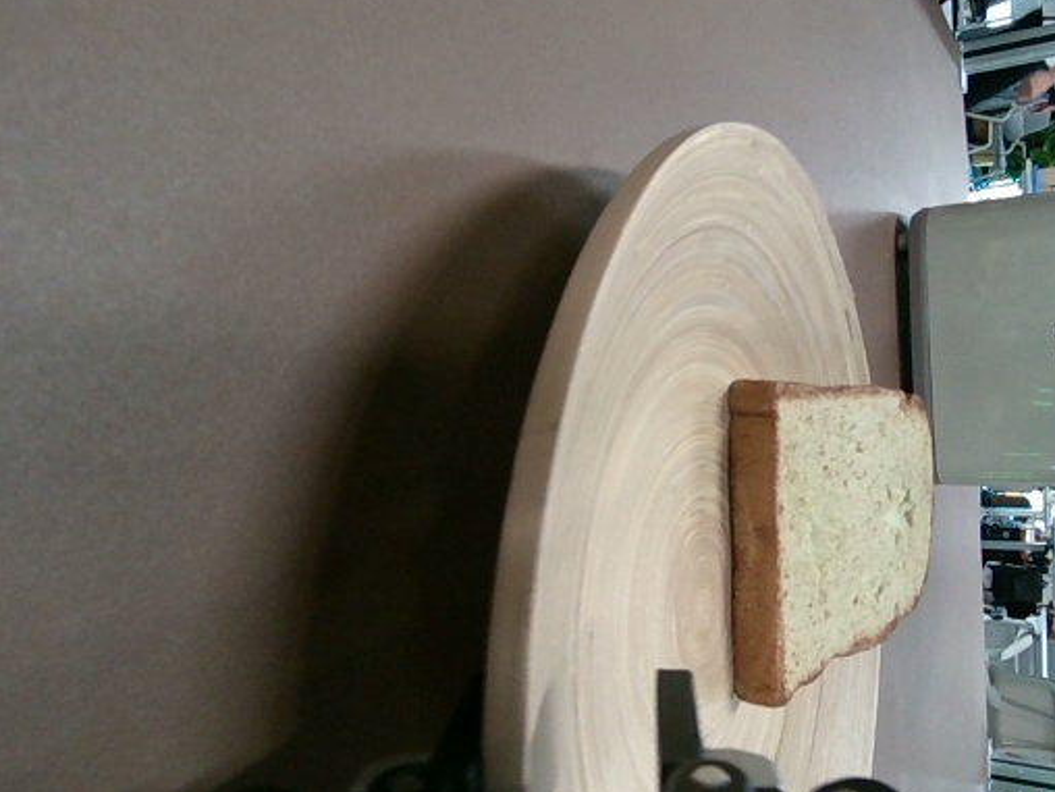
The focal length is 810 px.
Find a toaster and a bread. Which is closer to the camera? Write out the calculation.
Toaster: at (1024, 341), depth ≈ 63.9 cm
Bread: at (827, 531), depth ≈ 28.5 cm
Depths: 28.5 < 63.9
Answer: bread
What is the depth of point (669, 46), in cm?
29.7
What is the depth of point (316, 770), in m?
0.147
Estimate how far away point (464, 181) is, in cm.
19.0
